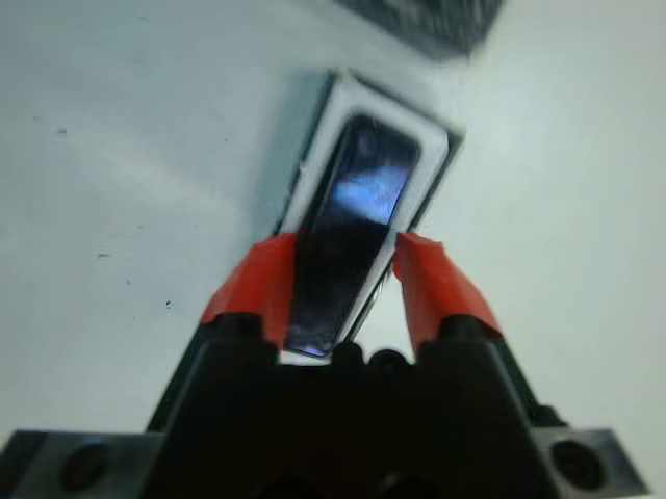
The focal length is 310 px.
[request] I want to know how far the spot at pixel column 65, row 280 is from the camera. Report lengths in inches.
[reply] Approximately 5.1in.
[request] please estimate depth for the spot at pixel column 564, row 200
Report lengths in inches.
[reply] Roughly 5.5in.
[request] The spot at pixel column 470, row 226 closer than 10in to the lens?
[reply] Yep.
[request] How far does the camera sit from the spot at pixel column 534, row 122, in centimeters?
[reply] 12.3cm.
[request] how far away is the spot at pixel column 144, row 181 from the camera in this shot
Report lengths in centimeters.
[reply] Its depth is about 11.6cm.
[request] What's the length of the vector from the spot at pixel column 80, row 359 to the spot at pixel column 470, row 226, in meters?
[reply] Somewhere around 0.195m.
